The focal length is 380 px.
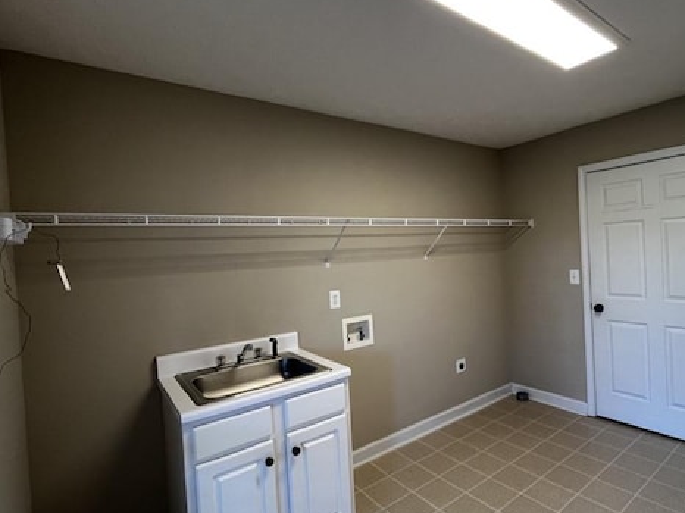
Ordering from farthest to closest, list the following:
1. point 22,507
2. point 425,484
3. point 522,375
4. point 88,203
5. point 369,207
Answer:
point 522,375 > point 369,207 > point 425,484 > point 88,203 > point 22,507

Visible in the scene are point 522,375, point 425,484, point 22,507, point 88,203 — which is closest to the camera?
point 22,507

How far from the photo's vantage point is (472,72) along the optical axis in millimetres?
1982

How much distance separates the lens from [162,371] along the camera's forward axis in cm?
202

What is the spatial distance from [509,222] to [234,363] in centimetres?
239

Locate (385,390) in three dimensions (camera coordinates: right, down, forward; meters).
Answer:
(0.33, 0.97, 2.75)

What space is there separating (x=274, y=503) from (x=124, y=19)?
2.06m

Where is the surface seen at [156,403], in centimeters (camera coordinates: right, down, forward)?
(-90, 73, 203)

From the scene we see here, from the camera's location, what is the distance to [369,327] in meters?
2.69

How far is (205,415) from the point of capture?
1559mm

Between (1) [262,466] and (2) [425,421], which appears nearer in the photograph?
(1) [262,466]

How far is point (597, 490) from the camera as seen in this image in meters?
2.03

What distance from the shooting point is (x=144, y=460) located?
199 centimetres

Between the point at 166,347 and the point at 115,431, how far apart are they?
42cm

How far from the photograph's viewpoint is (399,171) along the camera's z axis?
113 inches

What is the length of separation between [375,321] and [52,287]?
5.81ft

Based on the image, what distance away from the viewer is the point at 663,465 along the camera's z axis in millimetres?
2186

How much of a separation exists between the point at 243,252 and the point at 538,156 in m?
2.60

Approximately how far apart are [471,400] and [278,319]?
1.93 meters

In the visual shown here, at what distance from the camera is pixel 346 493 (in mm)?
1893

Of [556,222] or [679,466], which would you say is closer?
[679,466]

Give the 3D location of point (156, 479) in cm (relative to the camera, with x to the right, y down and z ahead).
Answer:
(-90, 111, 201)

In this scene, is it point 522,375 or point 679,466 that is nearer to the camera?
point 679,466
